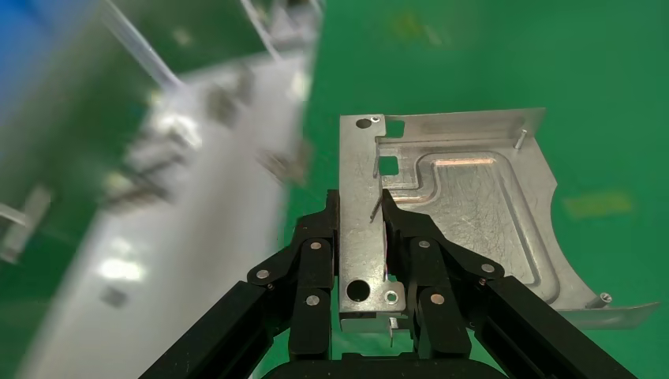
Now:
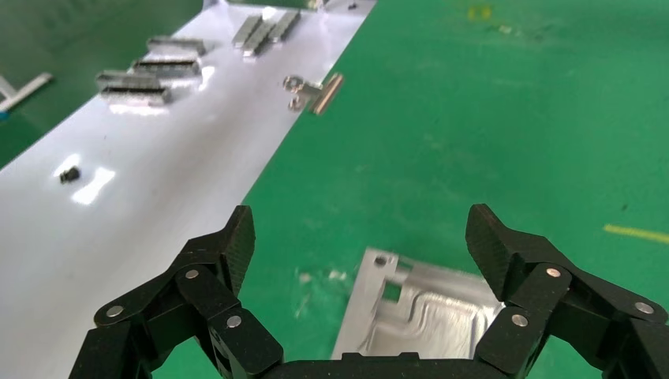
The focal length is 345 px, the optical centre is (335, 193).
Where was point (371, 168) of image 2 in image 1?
hidden
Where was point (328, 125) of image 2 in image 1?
[317, 191]
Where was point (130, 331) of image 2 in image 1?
on the gripper
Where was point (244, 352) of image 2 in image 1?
on the gripper
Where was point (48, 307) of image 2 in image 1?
out of view
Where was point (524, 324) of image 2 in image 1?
on the gripper
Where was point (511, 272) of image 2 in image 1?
on the gripper
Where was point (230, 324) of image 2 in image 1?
on the gripper
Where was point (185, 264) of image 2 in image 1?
on the gripper
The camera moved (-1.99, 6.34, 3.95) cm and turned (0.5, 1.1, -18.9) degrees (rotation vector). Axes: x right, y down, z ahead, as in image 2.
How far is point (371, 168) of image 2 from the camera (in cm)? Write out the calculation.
Same point in image 1: hidden, so can't triangulate
Estimated depth ≈ 31.6 cm
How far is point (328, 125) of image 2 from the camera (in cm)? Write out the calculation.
Same point in image 1: (317, 191)
Lens distortion: small
Corrected for the turn = (317, 191) rotated by (-0.5, -1.1, 18.9) degrees = (312, 187)
Parallax in y = 187 - 125 = 62 px
Pixels from centre = 187 - 193 = -6 px
Depth = (focal length · move down - pixels from centre · move ahead) / parallax = (345 · 6.34 - (-6) · 3.95) / 62 = (2187.3 - (-23.7)) / 62 = 2211 / 62 = 35.7 cm
